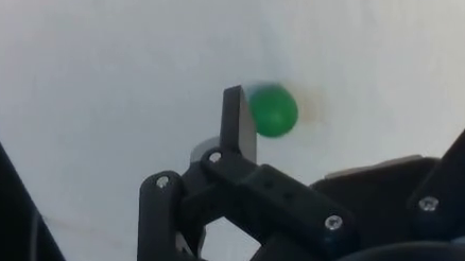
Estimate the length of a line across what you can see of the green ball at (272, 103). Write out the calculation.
Real size ≈ 4.2 cm
Opposite edges: (267, 86), (282, 135)
Size in the image = √((282 - 267)² + (135 - 86)²) = 51 px
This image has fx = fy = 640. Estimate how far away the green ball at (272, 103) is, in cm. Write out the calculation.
Depth = focal length × real size / size in the image = 640 × 4.2 / 51 = 52.7 cm
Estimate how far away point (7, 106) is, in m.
0.579
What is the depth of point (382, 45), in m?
0.512
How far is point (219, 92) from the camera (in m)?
0.553
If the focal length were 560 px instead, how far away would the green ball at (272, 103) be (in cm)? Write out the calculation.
Depth = focal length × real size / size in the image = 560 × 4.2 / 51 = 46.1 cm
